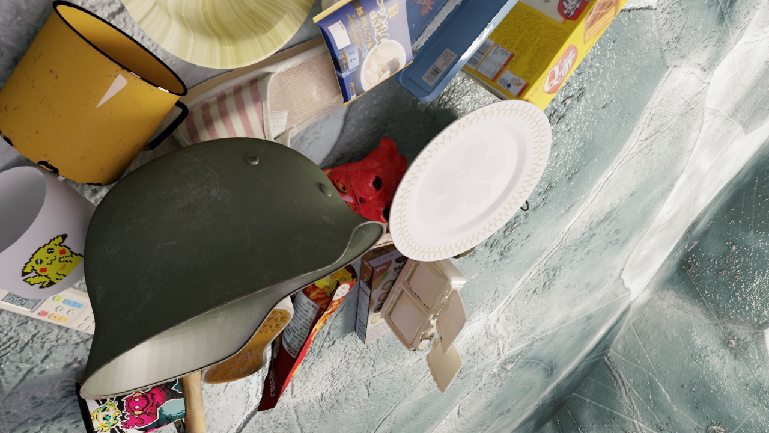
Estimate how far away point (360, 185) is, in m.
0.644
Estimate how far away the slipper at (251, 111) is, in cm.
54.1
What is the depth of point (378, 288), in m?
0.879
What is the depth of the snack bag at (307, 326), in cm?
72.0
